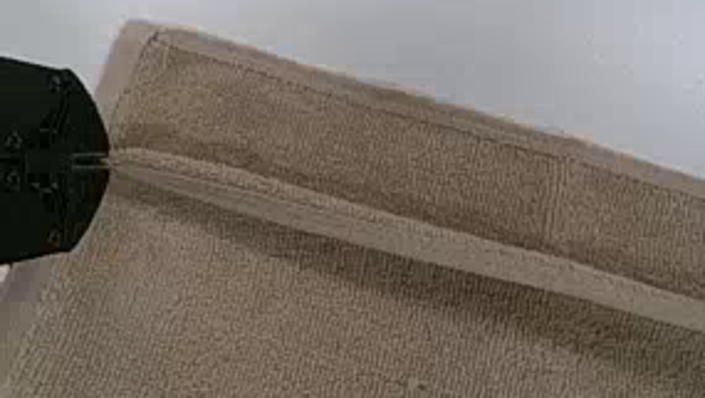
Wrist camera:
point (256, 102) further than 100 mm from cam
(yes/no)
yes
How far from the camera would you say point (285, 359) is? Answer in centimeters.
Maybe 21 cm.
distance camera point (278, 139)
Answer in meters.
It's roughly 0.22 m from the lens.
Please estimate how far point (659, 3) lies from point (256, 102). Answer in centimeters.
Looks like 19 cm.
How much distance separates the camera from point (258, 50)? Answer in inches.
I'd say 9 in.
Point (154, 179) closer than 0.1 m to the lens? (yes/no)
no
